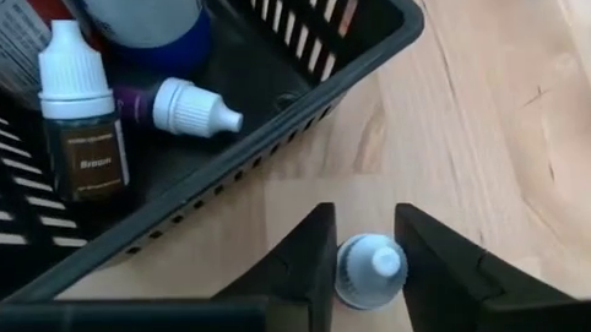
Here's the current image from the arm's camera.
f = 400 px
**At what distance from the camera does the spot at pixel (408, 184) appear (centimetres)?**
13.8 centimetres

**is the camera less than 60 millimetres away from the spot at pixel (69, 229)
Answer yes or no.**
No

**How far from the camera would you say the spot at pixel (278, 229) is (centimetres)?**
13.1 centimetres

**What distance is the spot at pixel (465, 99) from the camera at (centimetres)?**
15.1 centimetres

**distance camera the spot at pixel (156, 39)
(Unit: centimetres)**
12.1 centimetres

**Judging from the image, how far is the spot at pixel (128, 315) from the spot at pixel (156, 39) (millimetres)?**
102 millimetres

